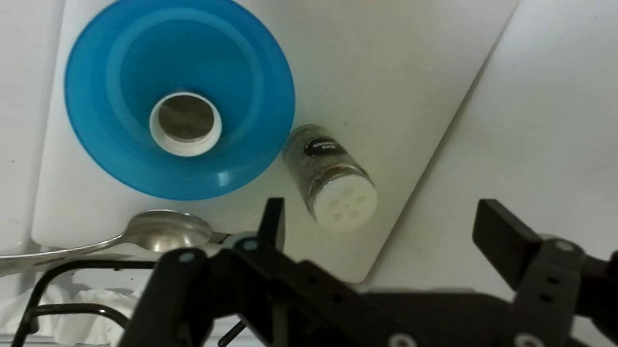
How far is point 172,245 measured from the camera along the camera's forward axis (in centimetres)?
26.2

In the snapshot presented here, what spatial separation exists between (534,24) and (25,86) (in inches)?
13.82

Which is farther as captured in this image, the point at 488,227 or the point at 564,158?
the point at 564,158

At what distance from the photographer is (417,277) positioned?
335 mm

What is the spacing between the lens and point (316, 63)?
0.257 m

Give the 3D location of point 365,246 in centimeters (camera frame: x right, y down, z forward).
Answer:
(5.5, 7.3, 35.9)

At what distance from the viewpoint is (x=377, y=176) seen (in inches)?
12.59

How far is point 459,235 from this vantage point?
304mm

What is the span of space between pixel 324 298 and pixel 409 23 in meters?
0.240

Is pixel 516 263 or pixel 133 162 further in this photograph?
pixel 133 162

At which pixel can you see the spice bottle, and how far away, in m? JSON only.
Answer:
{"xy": [319, 162], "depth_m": 0.222}

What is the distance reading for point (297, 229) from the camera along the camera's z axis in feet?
1.056

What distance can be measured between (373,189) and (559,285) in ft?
0.414

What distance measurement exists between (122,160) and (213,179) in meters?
0.054

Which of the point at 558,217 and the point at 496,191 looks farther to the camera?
the point at 496,191

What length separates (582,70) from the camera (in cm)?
23.7

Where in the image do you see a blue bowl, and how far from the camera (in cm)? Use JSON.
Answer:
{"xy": [203, 63], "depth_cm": 23.2}

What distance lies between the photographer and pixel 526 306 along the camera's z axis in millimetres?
80

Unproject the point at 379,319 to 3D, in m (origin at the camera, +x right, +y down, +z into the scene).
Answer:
(0.014, 0.031, 0.075)

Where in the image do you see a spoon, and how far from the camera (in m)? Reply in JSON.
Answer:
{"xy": [166, 231], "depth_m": 0.260}
